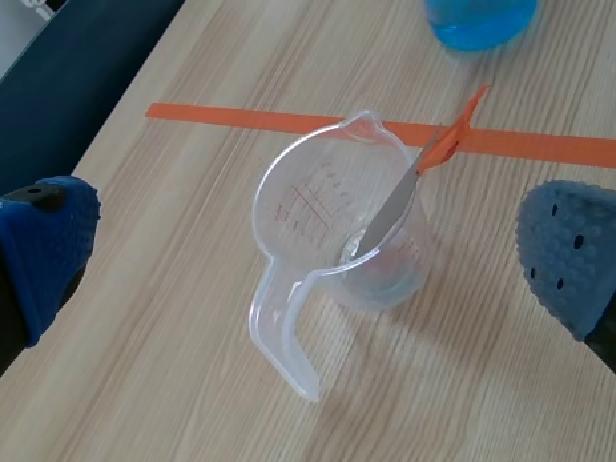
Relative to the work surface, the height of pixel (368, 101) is 0 centimetres.
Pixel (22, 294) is 25 centimetres above the work surface.
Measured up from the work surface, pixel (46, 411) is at 0 centimetres.
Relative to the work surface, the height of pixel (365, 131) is 8 centimetres.
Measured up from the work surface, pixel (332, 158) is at 7 centimetres.
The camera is 30 centimetres above the work surface.
